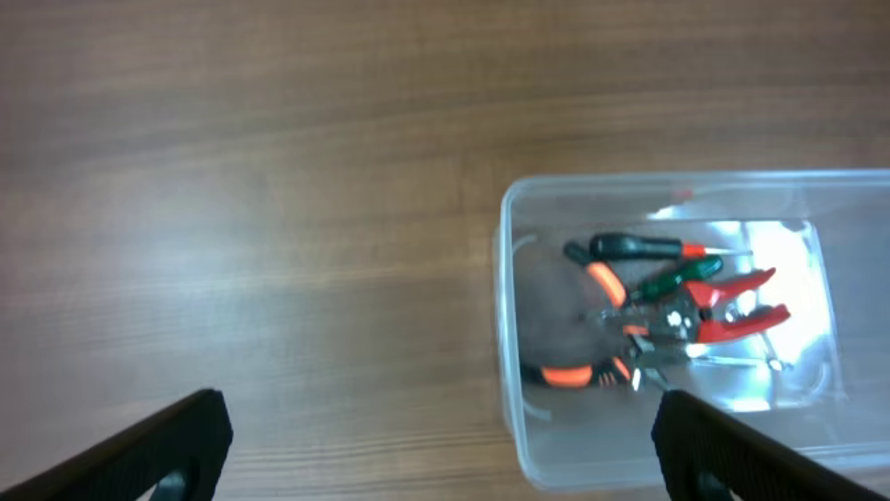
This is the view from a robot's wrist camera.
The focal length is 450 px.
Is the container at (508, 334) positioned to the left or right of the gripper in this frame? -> Right.
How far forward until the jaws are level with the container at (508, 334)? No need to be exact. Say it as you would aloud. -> Fifteen centimetres.
